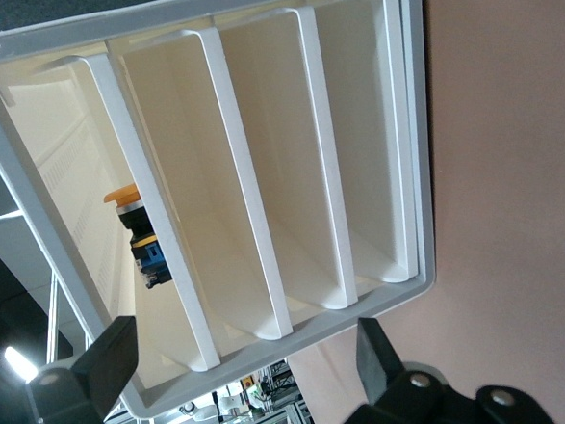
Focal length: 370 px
> Forward gap along the approach axis between gripper tips and the small orange-capped switch at (141, 236)? (in inches)
4.4 in
> What lateral correction lines the TCP up with the small orange-capped switch at (141, 236)? (in inches)
3.4 in to the left
